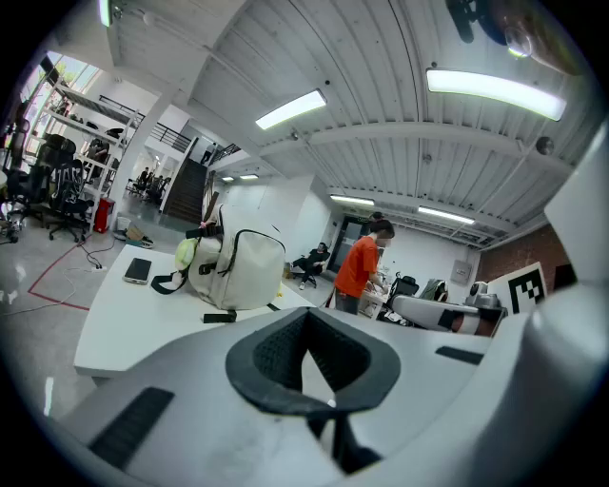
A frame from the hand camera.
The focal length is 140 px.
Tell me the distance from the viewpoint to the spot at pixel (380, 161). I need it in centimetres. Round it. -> About 224 centimetres from the camera.
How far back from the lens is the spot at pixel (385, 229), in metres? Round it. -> Estimated at 1.23 metres.
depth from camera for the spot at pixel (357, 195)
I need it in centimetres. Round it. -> 363 centimetres, roughly.
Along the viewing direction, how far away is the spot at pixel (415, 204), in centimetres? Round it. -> Estimated at 280 centimetres.
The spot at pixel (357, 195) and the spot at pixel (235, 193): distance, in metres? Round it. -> I get 4.79 metres.
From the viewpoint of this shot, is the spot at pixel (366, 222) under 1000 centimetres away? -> Yes.
